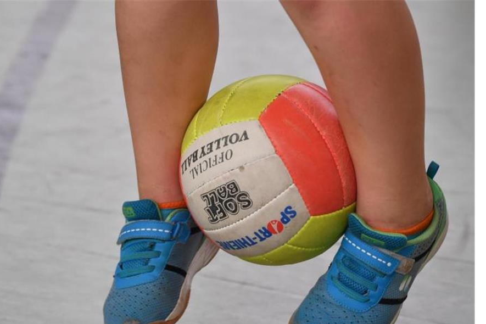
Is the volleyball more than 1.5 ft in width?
No.

